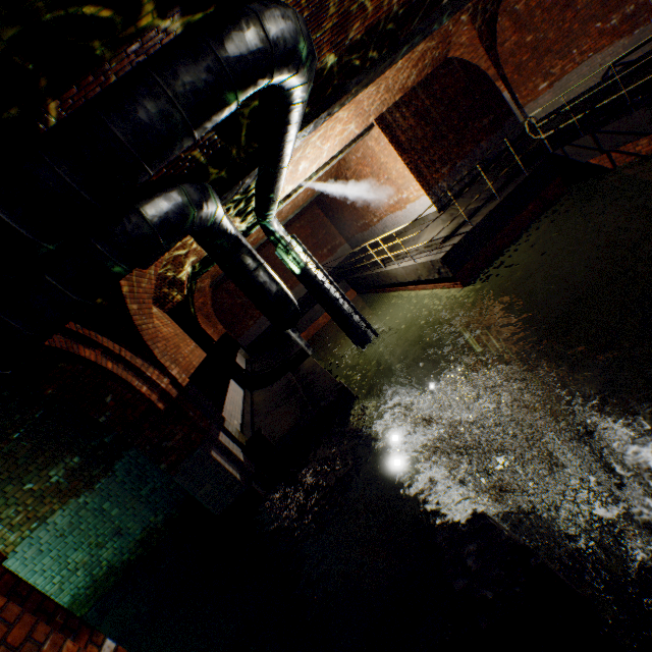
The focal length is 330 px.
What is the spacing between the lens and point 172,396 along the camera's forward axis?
538 centimetres

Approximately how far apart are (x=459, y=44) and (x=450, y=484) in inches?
542

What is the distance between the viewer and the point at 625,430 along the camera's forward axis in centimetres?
766

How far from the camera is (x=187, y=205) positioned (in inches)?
136

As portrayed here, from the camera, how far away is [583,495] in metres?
7.04

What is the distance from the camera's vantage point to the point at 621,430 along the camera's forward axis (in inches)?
303

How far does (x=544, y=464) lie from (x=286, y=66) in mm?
9721

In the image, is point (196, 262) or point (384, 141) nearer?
point (196, 262)

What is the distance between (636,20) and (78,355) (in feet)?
48.0

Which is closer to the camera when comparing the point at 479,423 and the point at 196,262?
the point at 196,262

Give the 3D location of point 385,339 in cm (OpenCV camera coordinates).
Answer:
(365, 84, 1995)

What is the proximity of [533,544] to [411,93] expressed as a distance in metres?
13.0

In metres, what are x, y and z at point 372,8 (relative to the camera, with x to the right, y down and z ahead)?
(0.69, -4.72, 4.85)

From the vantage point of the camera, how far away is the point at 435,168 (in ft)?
38.5

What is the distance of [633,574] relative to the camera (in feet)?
18.2

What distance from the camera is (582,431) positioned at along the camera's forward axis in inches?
323

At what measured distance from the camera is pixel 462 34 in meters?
10.4

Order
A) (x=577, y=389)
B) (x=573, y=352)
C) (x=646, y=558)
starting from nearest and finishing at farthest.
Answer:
(x=646, y=558)
(x=577, y=389)
(x=573, y=352)

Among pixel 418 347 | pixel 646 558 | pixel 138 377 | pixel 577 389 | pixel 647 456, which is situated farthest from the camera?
pixel 418 347

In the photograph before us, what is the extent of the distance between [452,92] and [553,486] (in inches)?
503

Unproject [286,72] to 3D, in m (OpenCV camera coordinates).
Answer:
(-0.37, -2.40, 3.09)

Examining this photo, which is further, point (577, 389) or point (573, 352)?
point (573, 352)

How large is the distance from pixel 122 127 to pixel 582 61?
13.5 m
